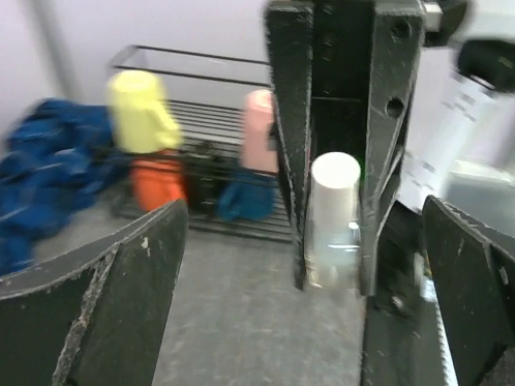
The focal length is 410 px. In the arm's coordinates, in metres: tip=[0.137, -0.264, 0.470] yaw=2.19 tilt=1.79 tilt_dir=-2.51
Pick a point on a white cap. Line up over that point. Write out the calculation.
White cap: pixel (335, 171)
Where the gripper would land: (305, 208)
Gap right in the picture ~ 0.010 m
Gap up in the picture ~ 0.000 m
Picture right, in the arm's axes = (cos(yaw), sin(yaw)) = (cos(2.19), sin(2.19)) = (-0.580, 0.814)
Picture up, in the arm's axes = (-sin(yaw), cos(yaw)) = (-0.814, -0.580)
Move = gap right * picture right + gap up * picture up = 0.010 * (-0.580, 0.814) + 0.000 * (-0.814, -0.580) = (-0.006, 0.008) m
Target = tip + move = (0.137, -0.264) + (-0.006, 0.008) = (0.131, -0.256) m
Distance to move = sqrt((-0.006)**2 + 0.008**2) = 0.010 m
Lined up to begin with (within 0.02 m)? 0.010 < 0.02, so yes
